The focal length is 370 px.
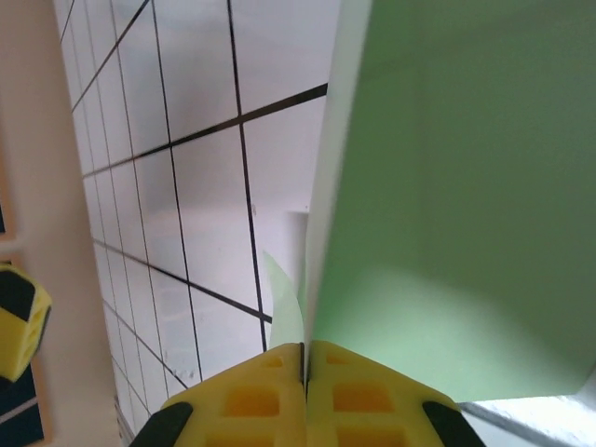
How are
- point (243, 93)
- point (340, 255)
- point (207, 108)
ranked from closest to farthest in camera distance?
1. point (340, 255)
2. point (243, 93)
3. point (207, 108)

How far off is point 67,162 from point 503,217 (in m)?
0.67

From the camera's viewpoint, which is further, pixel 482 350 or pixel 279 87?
pixel 279 87

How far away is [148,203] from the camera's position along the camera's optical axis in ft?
1.05

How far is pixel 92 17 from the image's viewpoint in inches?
14.78

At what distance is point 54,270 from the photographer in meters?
0.60

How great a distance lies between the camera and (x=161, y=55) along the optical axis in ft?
0.81

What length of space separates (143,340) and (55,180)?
34.7 centimetres

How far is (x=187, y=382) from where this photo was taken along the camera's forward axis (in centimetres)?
30.9

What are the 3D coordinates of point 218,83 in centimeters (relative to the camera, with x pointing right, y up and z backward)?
(-4.1, 7.5, -19.1)

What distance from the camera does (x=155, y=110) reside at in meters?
0.27

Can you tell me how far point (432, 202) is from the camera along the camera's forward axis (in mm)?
103

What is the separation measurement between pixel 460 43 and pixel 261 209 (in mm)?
110

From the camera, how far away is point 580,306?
8.0cm

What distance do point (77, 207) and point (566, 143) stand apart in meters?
0.68

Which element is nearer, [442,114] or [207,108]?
[442,114]

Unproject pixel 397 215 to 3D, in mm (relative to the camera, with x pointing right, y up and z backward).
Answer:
(30, 4, -112)

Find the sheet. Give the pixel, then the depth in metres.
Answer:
(466, 187), 0.095 metres
